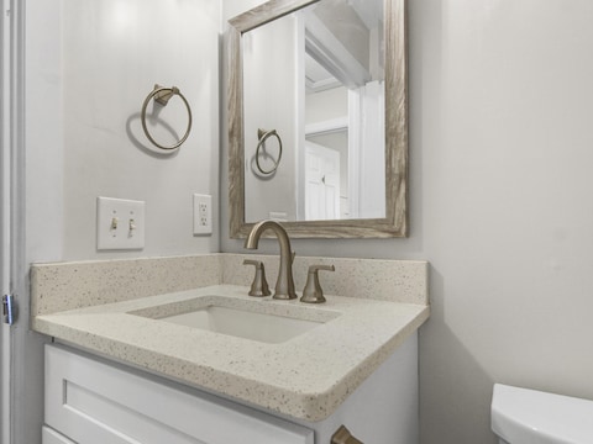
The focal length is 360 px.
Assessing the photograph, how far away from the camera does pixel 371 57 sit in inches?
38.0

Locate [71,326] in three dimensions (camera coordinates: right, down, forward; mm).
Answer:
(-423, 196, 651)

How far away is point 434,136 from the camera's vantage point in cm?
90

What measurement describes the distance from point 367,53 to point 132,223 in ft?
2.54

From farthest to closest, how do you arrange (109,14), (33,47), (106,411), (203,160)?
(203,160) → (109,14) → (33,47) → (106,411)

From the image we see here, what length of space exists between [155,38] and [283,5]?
15.7 inches

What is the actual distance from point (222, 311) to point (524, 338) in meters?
0.72

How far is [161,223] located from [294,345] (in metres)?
0.64

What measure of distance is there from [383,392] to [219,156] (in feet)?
2.98

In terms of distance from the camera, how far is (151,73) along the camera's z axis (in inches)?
39.6

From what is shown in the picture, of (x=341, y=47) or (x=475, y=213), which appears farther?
(x=341, y=47)

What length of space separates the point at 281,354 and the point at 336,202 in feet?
1.93

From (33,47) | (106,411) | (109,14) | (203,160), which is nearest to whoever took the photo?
(106,411)

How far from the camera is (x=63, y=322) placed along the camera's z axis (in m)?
0.68

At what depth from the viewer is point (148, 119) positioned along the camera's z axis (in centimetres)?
100

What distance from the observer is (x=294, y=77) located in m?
1.11

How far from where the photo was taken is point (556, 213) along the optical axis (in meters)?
0.77

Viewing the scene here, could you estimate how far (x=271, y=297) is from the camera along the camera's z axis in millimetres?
969

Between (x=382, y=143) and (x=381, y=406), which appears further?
(x=382, y=143)

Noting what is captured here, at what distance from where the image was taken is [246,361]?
484mm

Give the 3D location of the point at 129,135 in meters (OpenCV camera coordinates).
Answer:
(-0.45, -0.23, 0.95)

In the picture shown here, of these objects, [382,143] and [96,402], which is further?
[382,143]

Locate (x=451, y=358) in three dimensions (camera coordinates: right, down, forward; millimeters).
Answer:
(361, 320, 870)
